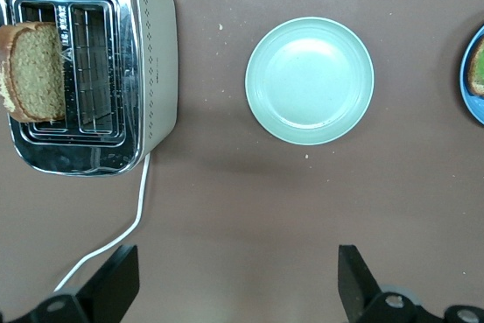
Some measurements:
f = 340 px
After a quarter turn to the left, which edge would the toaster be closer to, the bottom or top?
Bottom.
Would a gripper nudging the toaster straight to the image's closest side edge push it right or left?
Left.
